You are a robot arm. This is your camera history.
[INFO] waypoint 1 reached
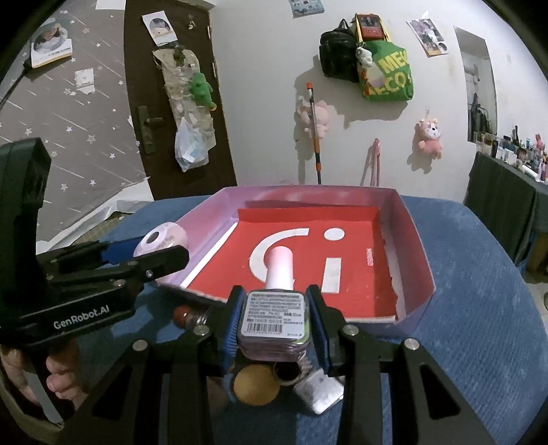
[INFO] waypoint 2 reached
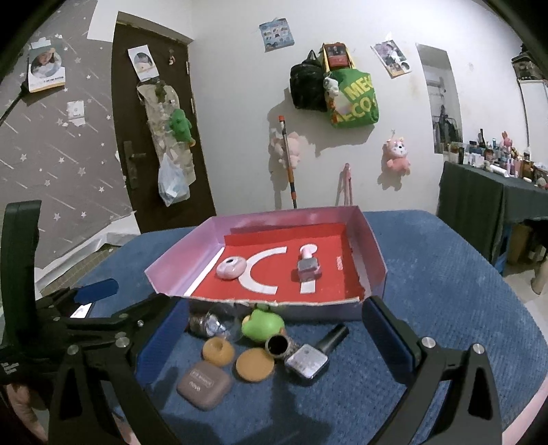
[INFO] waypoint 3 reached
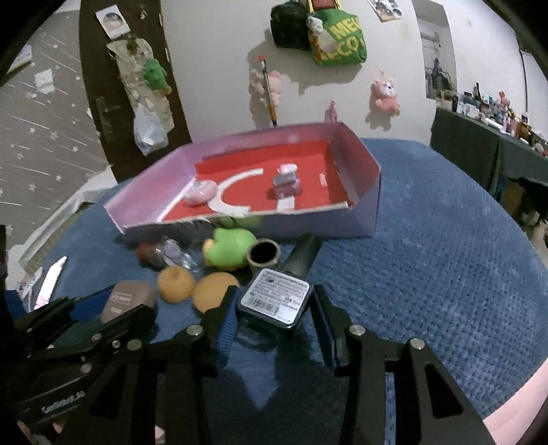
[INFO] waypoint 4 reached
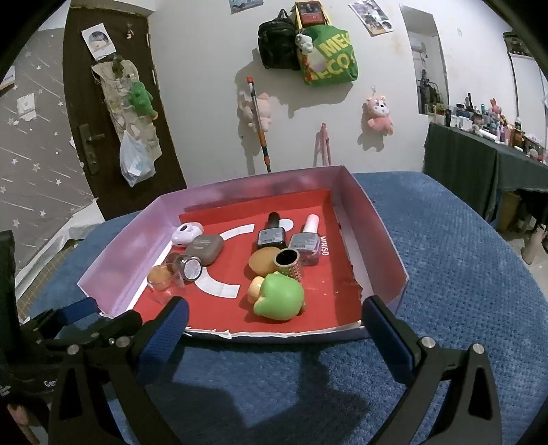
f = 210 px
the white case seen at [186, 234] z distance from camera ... 286 mm
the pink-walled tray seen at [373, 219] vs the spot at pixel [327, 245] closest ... the pink-walled tray seen at [373, 219]
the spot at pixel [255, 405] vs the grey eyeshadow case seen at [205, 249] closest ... the spot at pixel [255, 405]
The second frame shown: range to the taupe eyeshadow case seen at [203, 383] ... 157 mm
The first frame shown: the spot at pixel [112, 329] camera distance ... 207 mm
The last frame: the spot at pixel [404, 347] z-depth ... 63 mm
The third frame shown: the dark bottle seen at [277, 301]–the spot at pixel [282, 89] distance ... 1417 mm
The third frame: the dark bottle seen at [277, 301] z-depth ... 100 mm
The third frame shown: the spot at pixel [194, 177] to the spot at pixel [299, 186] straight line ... 247 mm
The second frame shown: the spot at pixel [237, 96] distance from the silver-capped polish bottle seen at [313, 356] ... 1593 mm
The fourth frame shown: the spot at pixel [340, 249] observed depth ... 234 mm
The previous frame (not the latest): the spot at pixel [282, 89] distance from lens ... 1113 mm
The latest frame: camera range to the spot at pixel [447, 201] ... 276 mm
